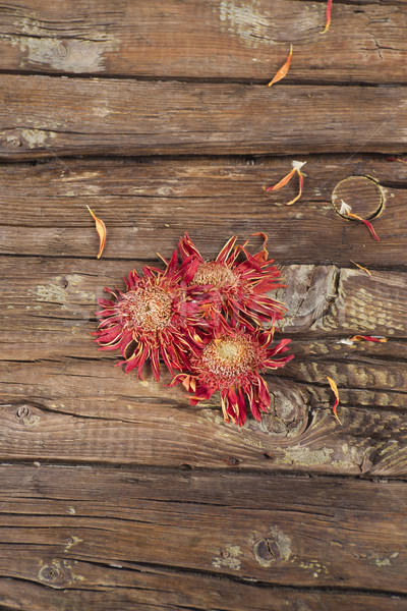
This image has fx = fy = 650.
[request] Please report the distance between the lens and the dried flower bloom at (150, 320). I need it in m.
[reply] 0.425 meters.
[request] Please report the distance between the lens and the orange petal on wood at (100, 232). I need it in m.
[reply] 0.445 meters.
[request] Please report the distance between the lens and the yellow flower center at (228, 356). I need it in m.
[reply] 0.427 meters.
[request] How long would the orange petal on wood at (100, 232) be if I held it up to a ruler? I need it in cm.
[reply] 3.5 centimeters.
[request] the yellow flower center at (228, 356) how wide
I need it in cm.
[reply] 3.4 centimeters.
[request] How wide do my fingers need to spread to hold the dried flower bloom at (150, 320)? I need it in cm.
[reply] 8.6 centimeters.
